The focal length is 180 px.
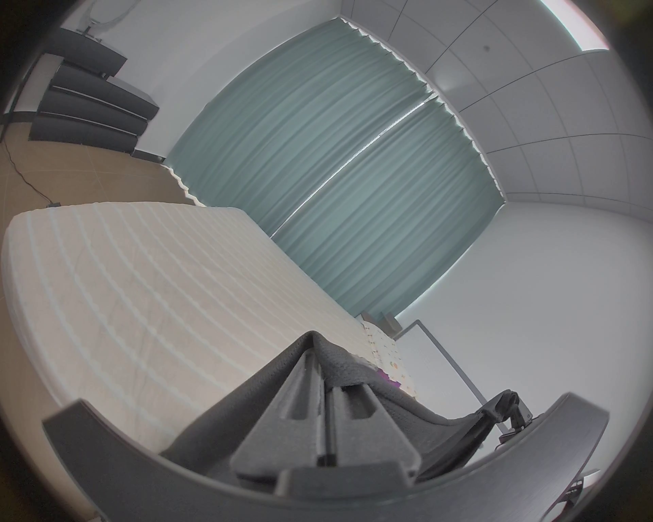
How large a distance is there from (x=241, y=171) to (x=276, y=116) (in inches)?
26.45

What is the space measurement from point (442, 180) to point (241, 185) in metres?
2.149

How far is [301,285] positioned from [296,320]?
1.388ft

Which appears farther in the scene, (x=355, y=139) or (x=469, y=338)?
(x=355, y=139)

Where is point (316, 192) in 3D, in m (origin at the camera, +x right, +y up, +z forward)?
(-0.090, 0.671, 1.651)

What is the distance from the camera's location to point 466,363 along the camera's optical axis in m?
0.984

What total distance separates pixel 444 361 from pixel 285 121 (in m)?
2.613

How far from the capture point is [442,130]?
4.848 ft

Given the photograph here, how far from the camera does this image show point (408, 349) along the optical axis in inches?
59.35

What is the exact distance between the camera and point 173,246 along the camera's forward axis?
489 mm

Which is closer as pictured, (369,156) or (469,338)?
(469,338)

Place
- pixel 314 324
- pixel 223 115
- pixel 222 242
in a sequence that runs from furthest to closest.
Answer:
pixel 223 115
pixel 314 324
pixel 222 242

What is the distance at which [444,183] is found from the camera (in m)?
1.640

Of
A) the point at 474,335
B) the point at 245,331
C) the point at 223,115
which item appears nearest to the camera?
the point at 245,331

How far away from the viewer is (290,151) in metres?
1.533

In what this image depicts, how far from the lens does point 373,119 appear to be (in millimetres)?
1456

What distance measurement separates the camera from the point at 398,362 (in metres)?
1.239

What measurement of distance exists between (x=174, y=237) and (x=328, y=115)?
1.744 metres

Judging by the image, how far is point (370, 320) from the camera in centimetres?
193.7

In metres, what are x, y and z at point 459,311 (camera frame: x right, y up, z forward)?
(1.259, -0.471, 1.380)

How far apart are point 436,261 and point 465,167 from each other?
1.203 metres

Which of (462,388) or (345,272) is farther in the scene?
(345,272)

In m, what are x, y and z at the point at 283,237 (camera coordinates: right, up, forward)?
(-0.437, 0.243, 1.758)
